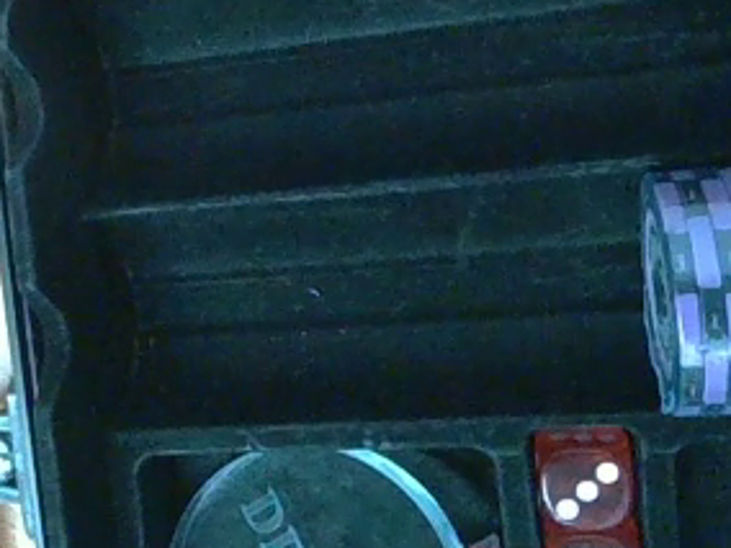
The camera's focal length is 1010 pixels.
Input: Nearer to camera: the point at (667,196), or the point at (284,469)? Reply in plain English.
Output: Of the point at (667,196) and the point at (284,469), the shallower in depth is the point at (667,196).
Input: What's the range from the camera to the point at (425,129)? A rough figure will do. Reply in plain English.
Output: The photo places the point at (425,129) at a depth of 8 inches.
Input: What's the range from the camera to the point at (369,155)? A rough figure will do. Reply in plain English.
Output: From where the picture was taken, the point at (369,155) is about 8 inches away.
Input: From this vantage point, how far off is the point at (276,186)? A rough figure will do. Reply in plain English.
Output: Measured from the camera, the point at (276,186) is 8 inches away.
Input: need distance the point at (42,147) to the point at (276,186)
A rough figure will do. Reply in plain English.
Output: The distance of the point at (42,147) from the point at (276,186) is about 2 inches.
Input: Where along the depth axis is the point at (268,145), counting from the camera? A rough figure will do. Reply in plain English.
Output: Looking through the camera, the point at (268,145) is about 8 inches away.
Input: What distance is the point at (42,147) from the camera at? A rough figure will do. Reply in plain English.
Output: Looking through the camera, the point at (42,147) is about 7 inches away.
